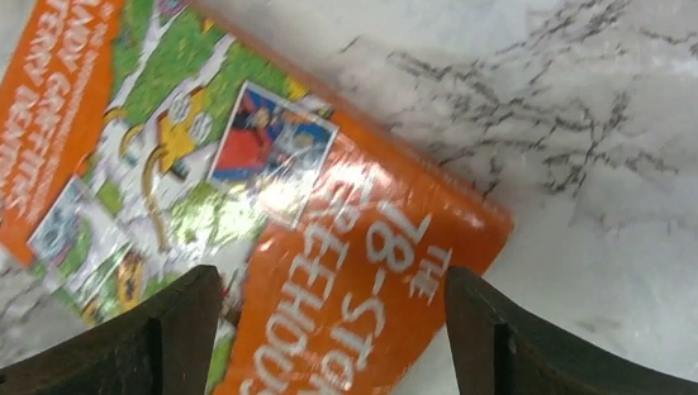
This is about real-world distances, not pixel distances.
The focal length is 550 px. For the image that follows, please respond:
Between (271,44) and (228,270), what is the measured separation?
0.283ft

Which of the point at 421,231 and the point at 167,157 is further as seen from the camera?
the point at 167,157

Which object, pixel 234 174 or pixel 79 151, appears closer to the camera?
pixel 234 174

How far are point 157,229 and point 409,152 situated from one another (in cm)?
10.0

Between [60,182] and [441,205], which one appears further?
[60,182]

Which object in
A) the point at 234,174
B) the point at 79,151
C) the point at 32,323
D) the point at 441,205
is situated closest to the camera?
the point at 441,205

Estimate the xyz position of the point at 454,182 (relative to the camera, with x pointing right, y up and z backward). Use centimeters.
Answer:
(3.4, 0.5, -17.7)

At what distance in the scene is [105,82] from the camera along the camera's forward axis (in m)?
0.208

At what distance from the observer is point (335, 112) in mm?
179

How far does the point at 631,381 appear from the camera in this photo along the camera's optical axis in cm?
7.0

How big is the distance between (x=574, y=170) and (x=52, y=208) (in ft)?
0.654

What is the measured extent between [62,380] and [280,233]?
11.7cm

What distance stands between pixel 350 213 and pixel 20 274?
0.199 meters

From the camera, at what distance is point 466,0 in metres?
0.182

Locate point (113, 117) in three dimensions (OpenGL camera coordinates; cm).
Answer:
(-8.9, 3.0, -20.8)

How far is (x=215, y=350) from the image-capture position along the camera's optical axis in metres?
0.203

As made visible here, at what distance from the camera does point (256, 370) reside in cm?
19.7

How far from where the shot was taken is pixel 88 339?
9.5 cm

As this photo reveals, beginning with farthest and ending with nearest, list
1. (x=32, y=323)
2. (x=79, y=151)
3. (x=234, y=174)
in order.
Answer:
(x=32, y=323) → (x=79, y=151) → (x=234, y=174)

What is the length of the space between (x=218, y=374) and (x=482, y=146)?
12.6 centimetres

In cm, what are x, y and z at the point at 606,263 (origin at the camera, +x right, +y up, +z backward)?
(8.4, -2.2, -17.8)

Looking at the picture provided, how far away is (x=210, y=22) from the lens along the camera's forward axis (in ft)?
0.624

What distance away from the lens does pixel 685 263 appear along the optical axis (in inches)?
6.68
